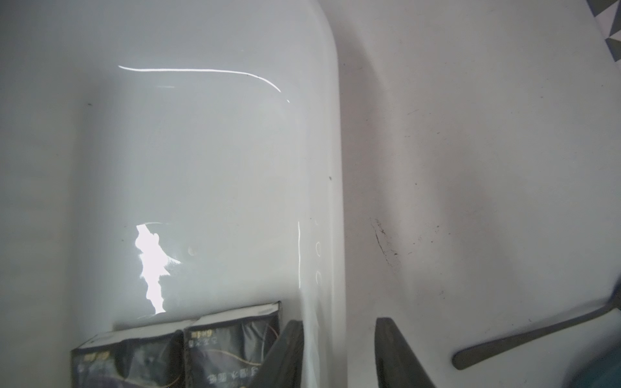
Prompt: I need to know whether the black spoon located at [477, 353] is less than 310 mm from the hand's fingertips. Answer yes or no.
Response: Yes

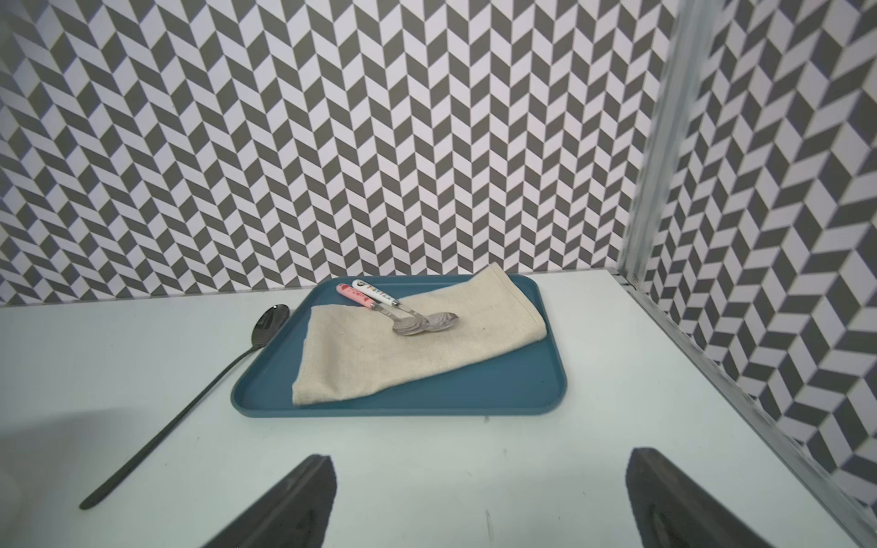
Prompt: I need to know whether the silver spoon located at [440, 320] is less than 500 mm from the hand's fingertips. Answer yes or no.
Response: Yes

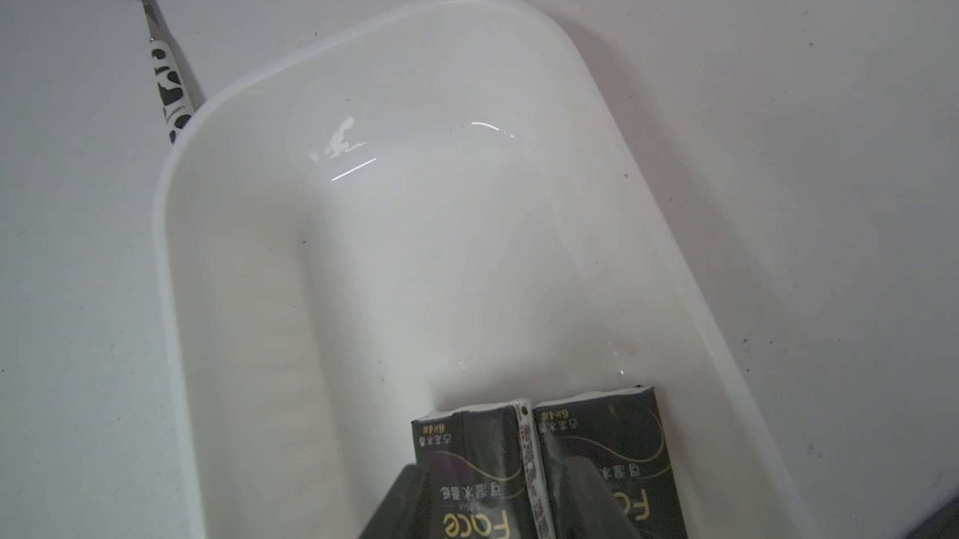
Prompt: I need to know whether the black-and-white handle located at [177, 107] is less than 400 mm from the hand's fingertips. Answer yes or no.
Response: Yes

